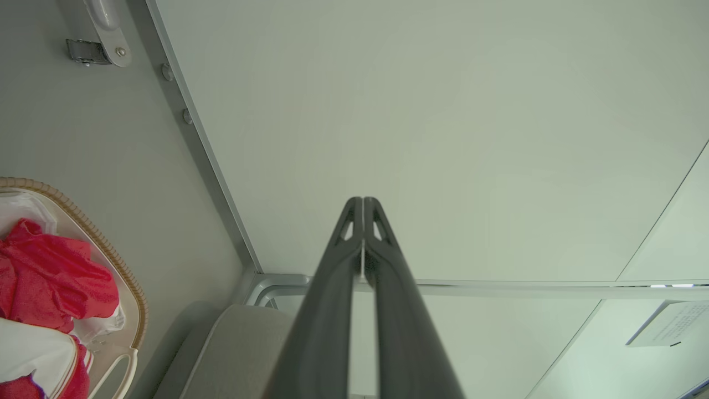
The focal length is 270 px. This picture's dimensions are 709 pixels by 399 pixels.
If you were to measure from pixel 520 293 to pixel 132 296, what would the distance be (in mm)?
969

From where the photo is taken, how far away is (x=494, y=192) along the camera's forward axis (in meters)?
0.642

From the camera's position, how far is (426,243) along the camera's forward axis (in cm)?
77.1

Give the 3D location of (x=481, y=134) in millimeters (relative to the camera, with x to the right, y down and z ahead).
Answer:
(268, -118, 568)

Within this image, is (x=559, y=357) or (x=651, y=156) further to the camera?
(x=559, y=357)

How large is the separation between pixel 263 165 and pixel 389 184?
0.319 metres

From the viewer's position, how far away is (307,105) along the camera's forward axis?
22.93 inches

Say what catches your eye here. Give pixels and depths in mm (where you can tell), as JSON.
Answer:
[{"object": "white paper sheet", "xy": [664, 324]}, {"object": "pale wall panel", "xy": [587, 349], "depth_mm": 950}]

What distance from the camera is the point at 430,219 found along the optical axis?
72.0cm

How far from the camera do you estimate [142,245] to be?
55.4 centimetres

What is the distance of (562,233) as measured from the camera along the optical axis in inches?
26.58

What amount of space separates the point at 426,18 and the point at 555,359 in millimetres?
1295

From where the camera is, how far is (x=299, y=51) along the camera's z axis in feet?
1.716

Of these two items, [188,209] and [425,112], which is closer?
[425,112]

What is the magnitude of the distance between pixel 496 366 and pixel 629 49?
3.881 feet

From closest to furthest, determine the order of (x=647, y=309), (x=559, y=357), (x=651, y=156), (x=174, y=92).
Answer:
(x=651, y=156)
(x=174, y=92)
(x=647, y=309)
(x=559, y=357)

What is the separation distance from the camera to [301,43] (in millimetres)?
514

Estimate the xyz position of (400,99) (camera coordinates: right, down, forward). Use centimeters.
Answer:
(9.3, -18.7, 55.5)
